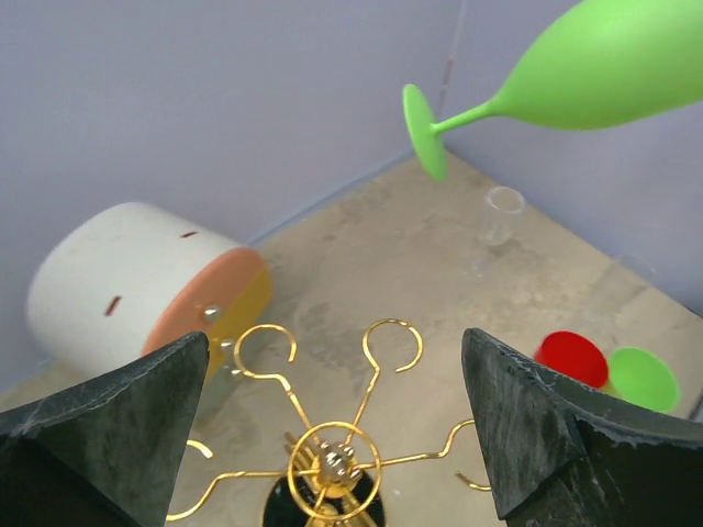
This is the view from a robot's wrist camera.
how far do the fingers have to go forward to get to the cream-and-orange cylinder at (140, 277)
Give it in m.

0.212

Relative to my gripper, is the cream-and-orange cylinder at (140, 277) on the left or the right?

left

